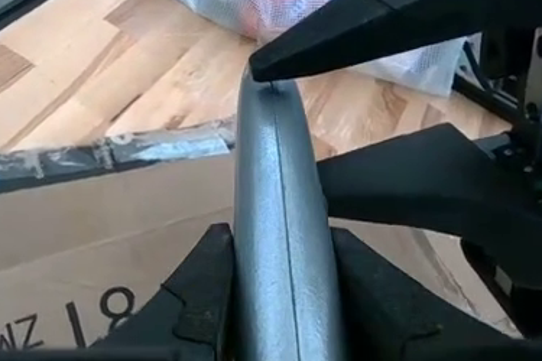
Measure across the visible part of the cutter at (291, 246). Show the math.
Physical size ≈ 1.8 cm
Edges: (235, 251), (332, 244)
Apparent size = √((332 - 235)² + (251 - 244)²) = 97 px
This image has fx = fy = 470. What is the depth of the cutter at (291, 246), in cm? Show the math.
Depth = focal length · physical size / apparent size = 470 · 1.8 / 97 = 8.7 cm
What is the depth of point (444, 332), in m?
0.060
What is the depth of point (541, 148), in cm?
14.2
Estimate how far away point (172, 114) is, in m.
0.418
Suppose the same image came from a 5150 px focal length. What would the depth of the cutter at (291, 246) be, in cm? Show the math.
Depth = focal length · physical size / apparent size = 5150 · 1.8 / 97 = 95.6 cm
